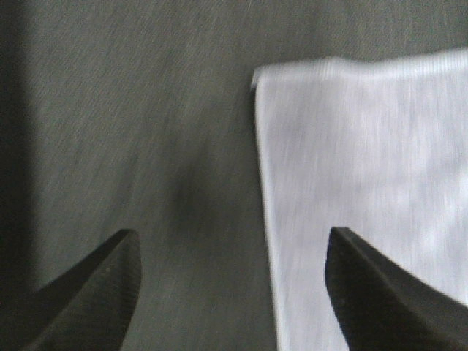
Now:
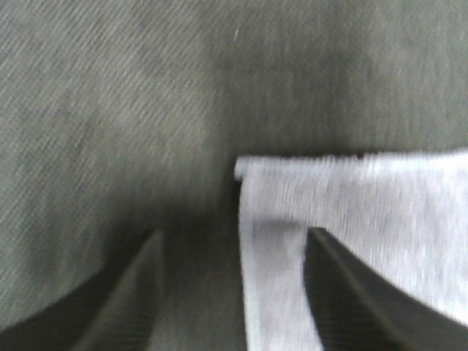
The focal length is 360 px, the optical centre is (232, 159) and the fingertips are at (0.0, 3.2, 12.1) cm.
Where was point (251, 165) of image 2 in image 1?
[263, 74]
